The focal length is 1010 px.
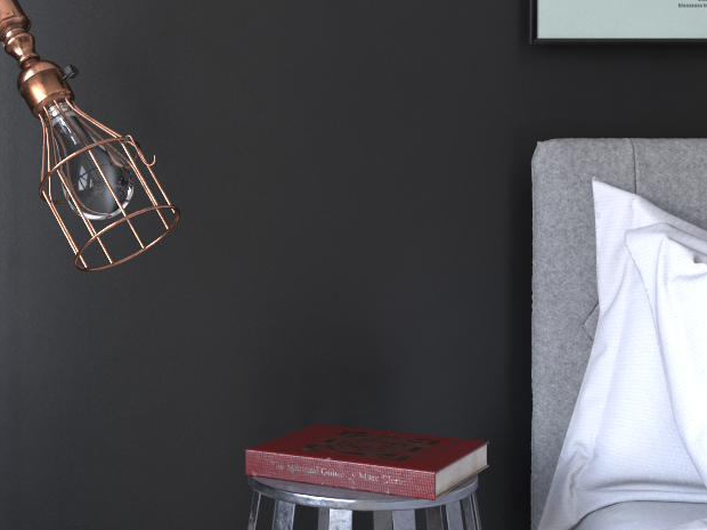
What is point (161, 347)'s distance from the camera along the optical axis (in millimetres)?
2321

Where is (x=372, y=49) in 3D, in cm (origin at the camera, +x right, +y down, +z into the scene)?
(4, -50, 234)

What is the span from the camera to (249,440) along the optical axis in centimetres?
234

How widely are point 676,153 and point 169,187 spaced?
1124 millimetres

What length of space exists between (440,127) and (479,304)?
422 mm

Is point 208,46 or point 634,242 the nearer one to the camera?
point 634,242

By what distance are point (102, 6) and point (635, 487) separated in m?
1.55

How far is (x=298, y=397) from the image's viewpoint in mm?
2351

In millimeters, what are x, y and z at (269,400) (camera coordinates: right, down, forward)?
(-195, 316, 2346)

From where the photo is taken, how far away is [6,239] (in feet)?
7.49

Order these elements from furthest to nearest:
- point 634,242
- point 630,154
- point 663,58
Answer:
point 663,58, point 630,154, point 634,242

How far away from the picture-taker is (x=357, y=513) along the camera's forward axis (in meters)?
2.37

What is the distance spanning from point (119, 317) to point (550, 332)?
3.18 ft

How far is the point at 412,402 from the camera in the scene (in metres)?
2.37

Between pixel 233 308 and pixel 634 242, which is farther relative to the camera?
pixel 233 308

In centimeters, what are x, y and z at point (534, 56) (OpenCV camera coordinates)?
(41, -48, 238)

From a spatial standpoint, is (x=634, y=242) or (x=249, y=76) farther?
(x=249, y=76)

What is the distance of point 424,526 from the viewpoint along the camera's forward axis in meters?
2.39

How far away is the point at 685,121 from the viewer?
2.41 meters

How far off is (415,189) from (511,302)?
1.13 feet

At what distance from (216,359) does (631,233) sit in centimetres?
95

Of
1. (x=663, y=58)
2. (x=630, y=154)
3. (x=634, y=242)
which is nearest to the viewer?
(x=634, y=242)

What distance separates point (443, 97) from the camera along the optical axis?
7.74 feet
